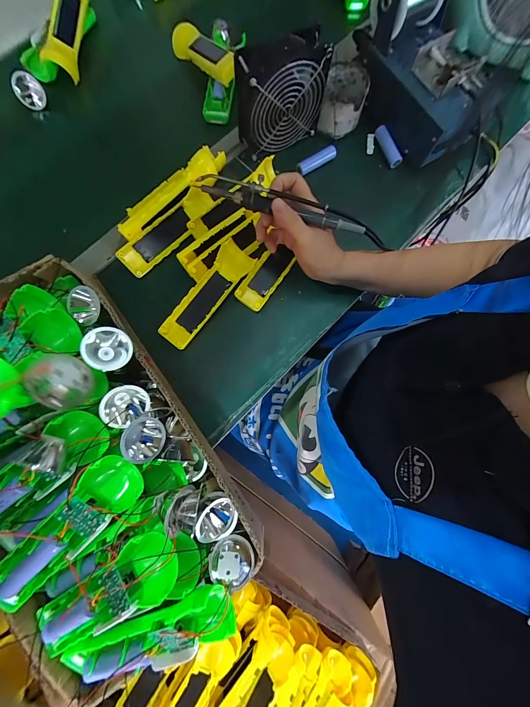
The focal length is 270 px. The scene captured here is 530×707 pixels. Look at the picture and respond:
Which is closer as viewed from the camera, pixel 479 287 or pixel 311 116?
pixel 479 287

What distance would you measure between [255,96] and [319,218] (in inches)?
7.27

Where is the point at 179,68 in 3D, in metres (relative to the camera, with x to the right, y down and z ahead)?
(-0.151, -0.502, 0.477)

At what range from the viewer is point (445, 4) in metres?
0.381

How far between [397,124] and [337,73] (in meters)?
0.123

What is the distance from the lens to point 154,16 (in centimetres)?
52.9

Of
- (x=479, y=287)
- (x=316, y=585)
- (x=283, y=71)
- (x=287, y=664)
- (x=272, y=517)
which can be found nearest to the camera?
(x=479, y=287)

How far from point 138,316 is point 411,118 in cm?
48.5

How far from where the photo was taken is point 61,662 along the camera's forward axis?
249mm

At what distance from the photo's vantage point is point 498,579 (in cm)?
12.4

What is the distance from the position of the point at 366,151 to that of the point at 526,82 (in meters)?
0.331

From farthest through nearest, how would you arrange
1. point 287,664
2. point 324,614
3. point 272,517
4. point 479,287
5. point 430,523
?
1. point 272,517
2. point 324,614
3. point 287,664
4. point 479,287
5. point 430,523

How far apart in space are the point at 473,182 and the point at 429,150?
0.128m

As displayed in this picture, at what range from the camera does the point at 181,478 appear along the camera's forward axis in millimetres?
298

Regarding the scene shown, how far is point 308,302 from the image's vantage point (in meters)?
0.398

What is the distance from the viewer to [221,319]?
38.4 cm

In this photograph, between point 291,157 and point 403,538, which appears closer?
point 403,538

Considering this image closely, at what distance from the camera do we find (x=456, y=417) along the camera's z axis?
0.628 feet

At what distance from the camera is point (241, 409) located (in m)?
0.368

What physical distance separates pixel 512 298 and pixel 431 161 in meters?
0.366

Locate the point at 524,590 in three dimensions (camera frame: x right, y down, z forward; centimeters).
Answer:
(11.2, 10.2, 11.7)

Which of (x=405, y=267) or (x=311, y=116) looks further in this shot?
(x=311, y=116)

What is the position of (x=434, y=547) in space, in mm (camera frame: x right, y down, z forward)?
(93, 106, 147)
